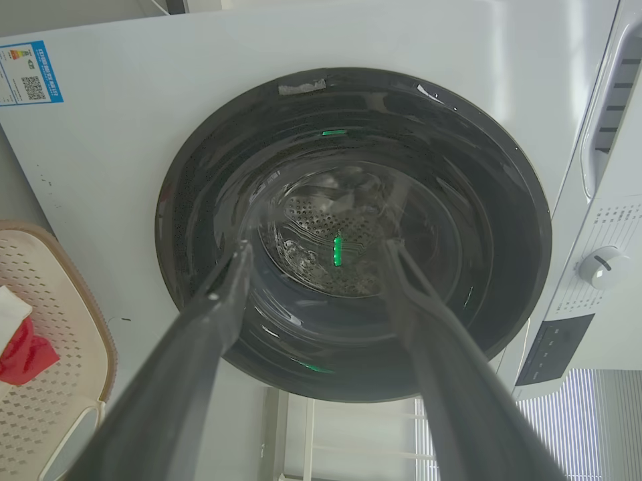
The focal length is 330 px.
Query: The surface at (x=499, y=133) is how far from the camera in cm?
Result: around 32.2 cm
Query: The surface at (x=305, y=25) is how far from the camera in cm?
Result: around 31.5 cm
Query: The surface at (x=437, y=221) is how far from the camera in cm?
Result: around 40.7 cm
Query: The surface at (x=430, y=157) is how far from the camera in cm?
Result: around 34.0 cm
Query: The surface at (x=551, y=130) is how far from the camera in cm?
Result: around 34.3 cm
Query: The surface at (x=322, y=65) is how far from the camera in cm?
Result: around 32.9 cm
